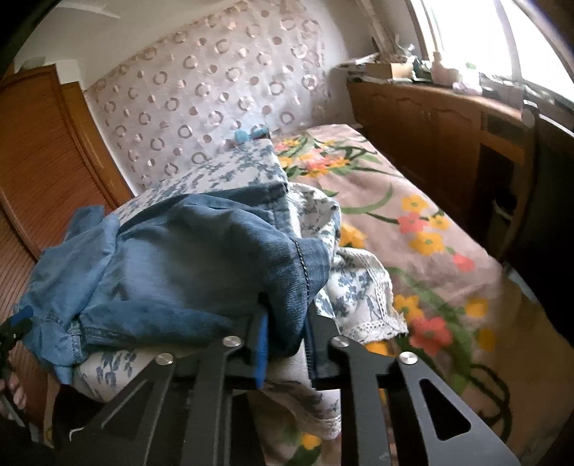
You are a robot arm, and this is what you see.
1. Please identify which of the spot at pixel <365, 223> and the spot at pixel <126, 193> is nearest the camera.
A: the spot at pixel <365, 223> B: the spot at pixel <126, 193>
A
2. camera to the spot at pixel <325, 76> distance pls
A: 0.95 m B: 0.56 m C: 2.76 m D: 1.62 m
D
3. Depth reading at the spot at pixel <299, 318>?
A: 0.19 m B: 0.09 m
B
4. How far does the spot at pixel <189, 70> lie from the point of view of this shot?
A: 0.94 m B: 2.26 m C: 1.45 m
C
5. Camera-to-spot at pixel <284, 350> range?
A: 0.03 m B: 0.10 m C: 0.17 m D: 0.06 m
B
